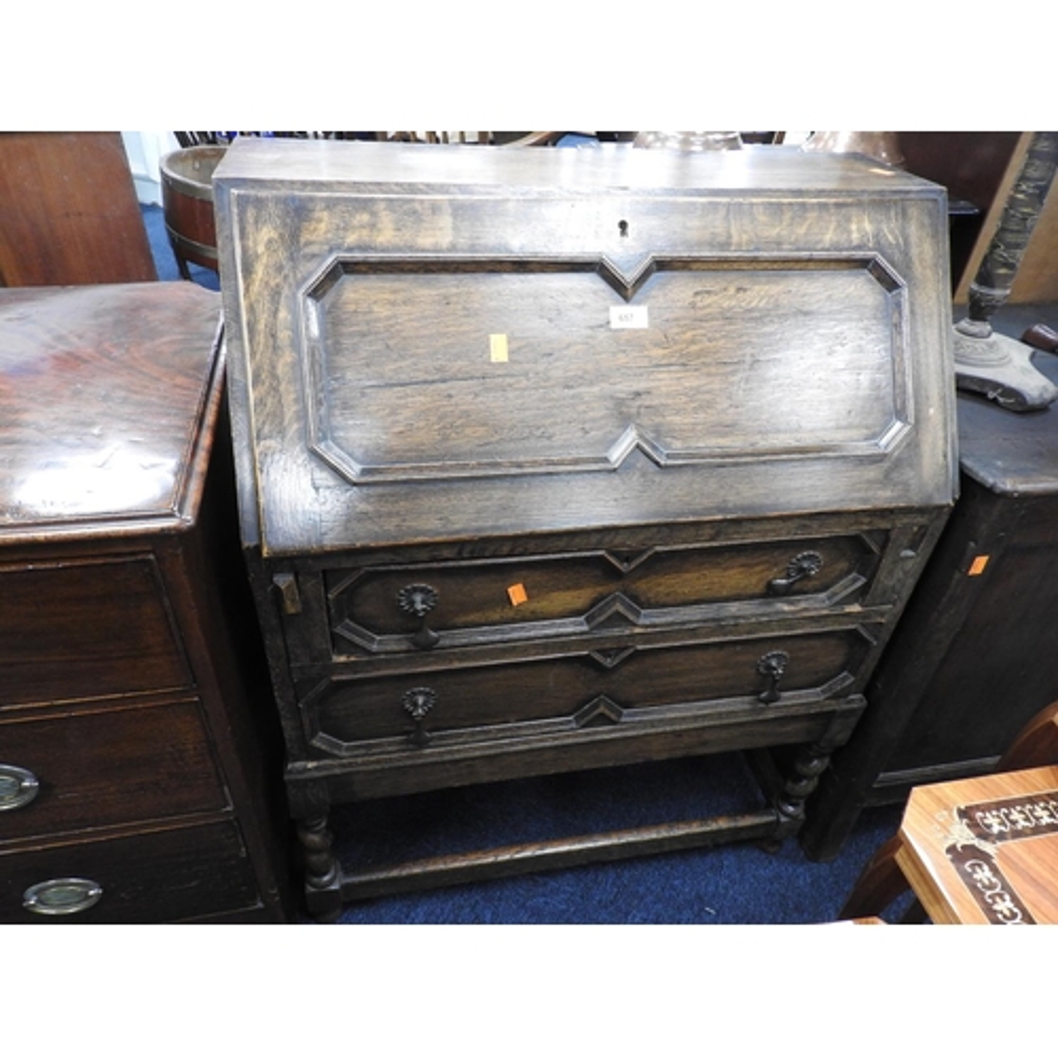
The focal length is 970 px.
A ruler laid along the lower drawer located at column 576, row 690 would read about 65.0 centimetres.
